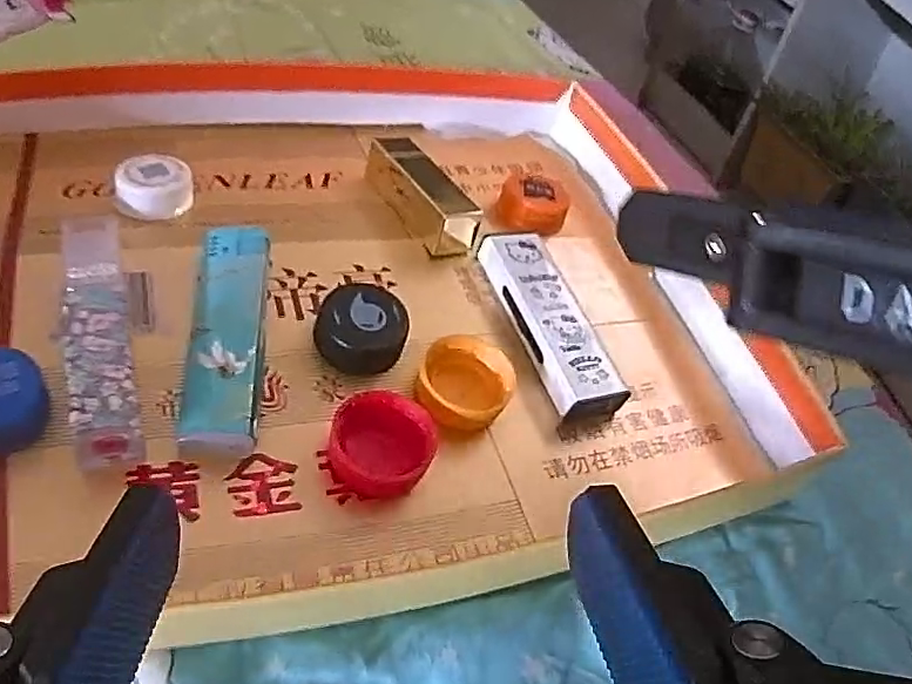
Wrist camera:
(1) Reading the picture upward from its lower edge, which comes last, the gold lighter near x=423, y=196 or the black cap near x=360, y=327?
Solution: the gold lighter
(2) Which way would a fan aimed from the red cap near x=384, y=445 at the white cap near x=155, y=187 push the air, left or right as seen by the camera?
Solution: left
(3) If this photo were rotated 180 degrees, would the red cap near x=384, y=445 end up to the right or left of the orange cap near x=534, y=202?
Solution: right
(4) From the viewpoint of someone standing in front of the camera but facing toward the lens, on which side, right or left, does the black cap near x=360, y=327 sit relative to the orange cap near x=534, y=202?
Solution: right
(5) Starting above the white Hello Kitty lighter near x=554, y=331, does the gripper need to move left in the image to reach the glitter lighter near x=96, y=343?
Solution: yes
